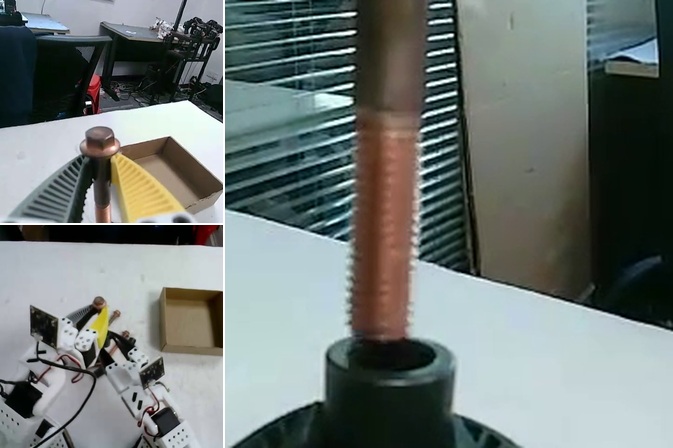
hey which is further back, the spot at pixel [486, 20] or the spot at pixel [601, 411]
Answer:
spot at pixel [486, 20]
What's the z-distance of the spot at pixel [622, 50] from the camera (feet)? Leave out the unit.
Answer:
7.4
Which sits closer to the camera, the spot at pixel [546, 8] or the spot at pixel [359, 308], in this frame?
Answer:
spot at pixel [359, 308]
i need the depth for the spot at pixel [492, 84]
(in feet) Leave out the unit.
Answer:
5.5
